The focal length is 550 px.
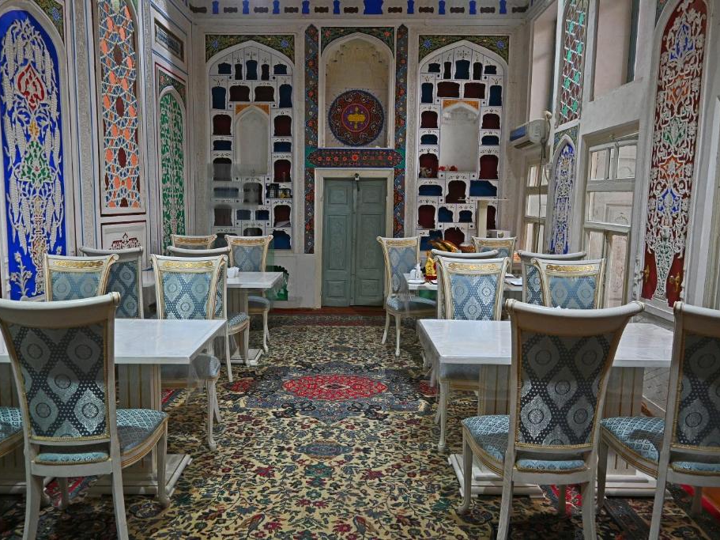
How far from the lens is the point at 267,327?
5709mm

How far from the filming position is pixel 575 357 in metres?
1.89

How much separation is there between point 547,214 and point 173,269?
409 centimetres

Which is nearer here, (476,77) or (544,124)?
(544,124)

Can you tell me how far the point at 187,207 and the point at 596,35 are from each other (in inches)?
197

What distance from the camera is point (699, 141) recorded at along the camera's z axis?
329 cm

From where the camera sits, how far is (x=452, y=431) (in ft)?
11.3

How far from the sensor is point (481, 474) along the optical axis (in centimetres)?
272

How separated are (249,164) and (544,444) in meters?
6.22

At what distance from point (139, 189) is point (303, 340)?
2.22m

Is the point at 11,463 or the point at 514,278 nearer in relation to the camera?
the point at 11,463

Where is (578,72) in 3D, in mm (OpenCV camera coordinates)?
(2061, -1860, 5220)

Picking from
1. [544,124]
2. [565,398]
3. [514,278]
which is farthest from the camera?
[544,124]

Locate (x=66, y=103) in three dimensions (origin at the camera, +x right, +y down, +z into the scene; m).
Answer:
(-2.24, -1.27, 4.21)

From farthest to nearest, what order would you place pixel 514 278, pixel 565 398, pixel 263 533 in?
pixel 514 278 > pixel 263 533 > pixel 565 398

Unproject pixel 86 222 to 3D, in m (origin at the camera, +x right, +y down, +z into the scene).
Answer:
(-2.22, -0.39, 4.48)

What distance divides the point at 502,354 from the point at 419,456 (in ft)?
3.51

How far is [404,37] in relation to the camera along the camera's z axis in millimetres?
7187

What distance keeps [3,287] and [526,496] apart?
3.31 metres

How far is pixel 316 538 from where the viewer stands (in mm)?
2319

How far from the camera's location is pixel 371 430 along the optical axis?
3454mm

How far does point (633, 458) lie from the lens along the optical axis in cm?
219

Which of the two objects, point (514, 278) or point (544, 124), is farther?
point (544, 124)
